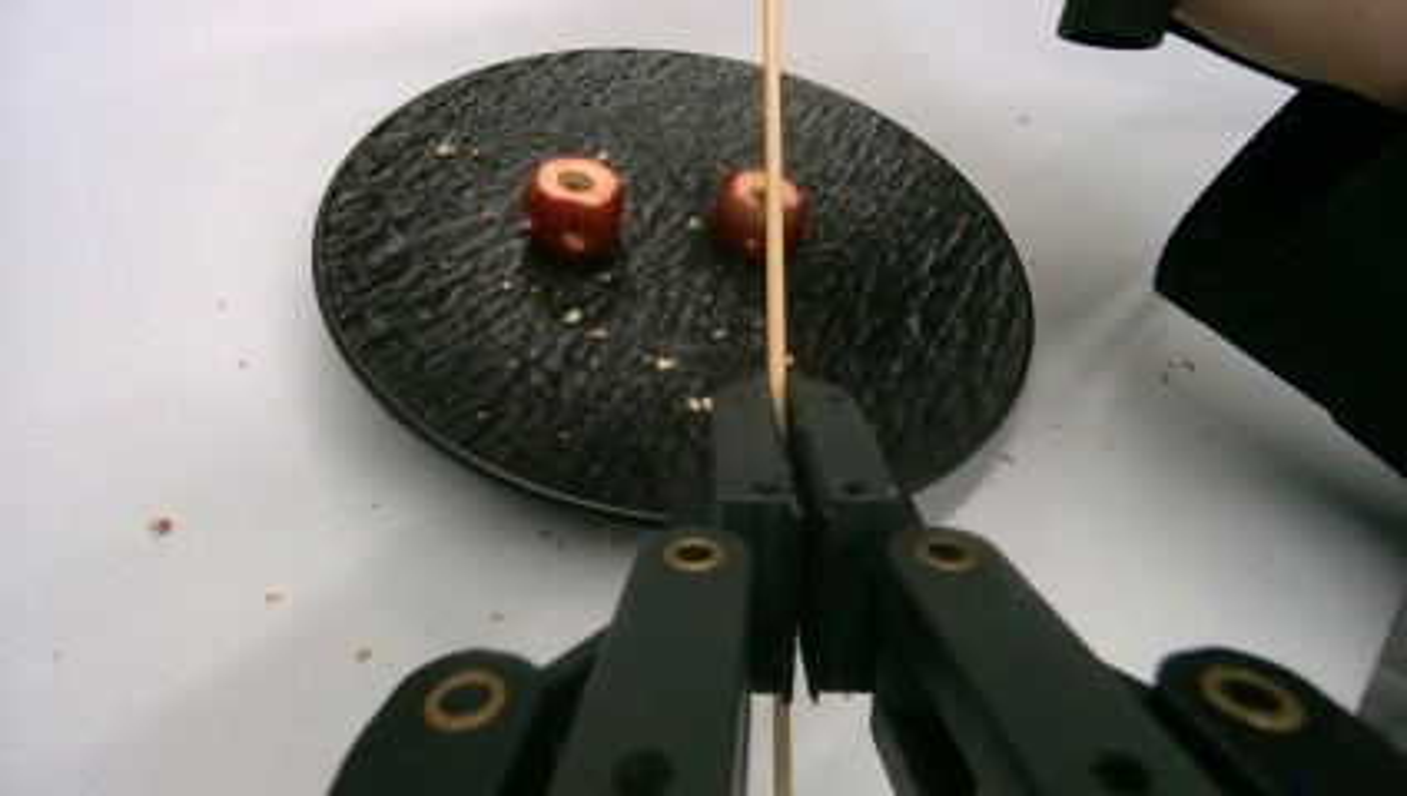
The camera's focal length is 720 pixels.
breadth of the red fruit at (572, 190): 2.7 cm
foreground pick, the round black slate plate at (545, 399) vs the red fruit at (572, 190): The round black slate plate
